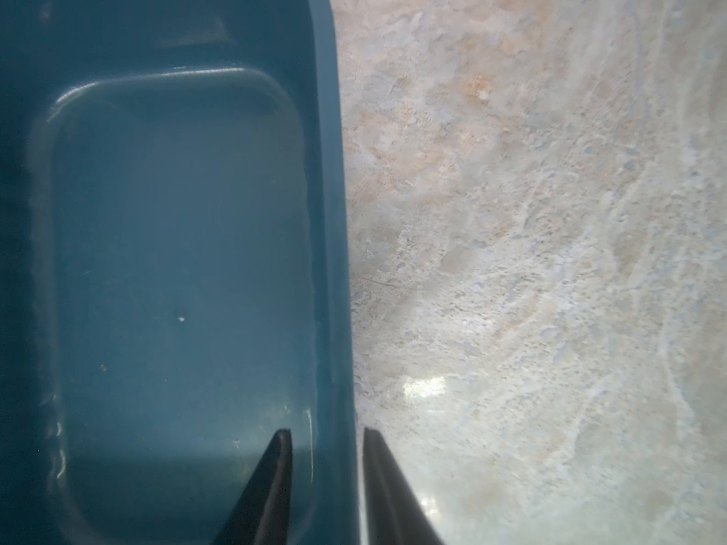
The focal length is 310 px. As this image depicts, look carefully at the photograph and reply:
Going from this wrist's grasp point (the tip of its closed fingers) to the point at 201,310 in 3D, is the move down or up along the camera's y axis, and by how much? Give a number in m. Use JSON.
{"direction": "up", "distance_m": 0.033}

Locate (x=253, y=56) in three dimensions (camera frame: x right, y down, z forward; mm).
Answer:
(-50, -91, 133)

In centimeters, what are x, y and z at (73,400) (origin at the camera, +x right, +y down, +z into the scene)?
(-14.3, 5.9, 13.5)

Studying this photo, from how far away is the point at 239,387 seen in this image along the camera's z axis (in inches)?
5.48

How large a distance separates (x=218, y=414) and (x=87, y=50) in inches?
6.53

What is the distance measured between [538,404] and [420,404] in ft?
0.18

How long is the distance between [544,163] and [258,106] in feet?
0.44

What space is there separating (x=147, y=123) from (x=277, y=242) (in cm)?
8.3

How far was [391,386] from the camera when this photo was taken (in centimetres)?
14.9

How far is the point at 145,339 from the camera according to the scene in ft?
0.45

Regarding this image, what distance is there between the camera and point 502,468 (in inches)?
5.98

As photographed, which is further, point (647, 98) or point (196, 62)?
point (647, 98)

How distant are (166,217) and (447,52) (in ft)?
0.50

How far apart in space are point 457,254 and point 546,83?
8.3 centimetres

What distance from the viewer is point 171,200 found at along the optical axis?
13.6 cm

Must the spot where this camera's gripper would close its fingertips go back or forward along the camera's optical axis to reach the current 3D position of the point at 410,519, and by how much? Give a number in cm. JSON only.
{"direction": "back", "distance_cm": 3.8}

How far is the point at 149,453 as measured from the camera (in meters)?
0.14

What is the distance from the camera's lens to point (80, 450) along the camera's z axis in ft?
0.44

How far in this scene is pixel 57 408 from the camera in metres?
0.13

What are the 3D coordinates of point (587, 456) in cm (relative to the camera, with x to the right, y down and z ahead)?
(10.1, 7.9, 15.4)

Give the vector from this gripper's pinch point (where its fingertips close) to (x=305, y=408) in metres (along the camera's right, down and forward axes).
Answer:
(-0.016, 0.009, 0.048)

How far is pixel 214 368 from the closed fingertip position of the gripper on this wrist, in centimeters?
7.4

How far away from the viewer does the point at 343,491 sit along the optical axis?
7.9 centimetres
